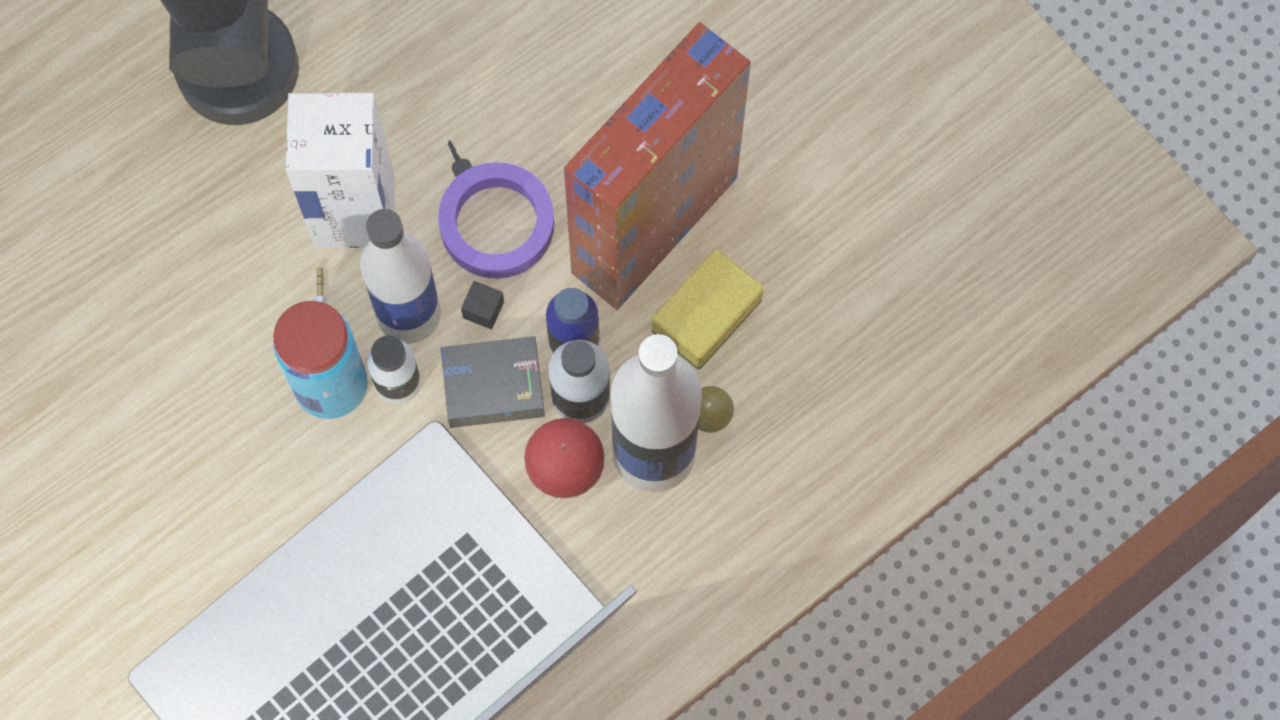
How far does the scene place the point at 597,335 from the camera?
2134 millimetres

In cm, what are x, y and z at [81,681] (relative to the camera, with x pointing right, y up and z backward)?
(-49.4, -28.5, -207.3)

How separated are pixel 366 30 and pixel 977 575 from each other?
3.238 ft

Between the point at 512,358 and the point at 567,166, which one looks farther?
the point at 512,358

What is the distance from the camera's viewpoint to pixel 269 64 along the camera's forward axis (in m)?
2.213

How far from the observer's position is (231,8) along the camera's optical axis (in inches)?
81.86

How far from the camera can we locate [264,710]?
2053mm

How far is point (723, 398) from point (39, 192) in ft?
2.224

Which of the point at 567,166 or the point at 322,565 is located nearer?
the point at 567,166

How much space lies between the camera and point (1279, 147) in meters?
2.891

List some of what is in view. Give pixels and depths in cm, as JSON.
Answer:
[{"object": "jar", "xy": [320, 359], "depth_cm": 200.7}, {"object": "bottle", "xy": [655, 417], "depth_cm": 192.9}]

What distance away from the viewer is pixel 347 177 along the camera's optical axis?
2.026m

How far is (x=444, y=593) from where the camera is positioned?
2.085m

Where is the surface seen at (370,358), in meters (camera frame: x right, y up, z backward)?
(-0.240, 0.001, -2.087)

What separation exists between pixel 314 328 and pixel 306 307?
0.81 inches

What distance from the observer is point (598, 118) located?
2.236 meters

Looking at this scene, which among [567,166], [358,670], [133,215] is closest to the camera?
[567,166]

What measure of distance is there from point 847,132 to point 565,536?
47.5 centimetres
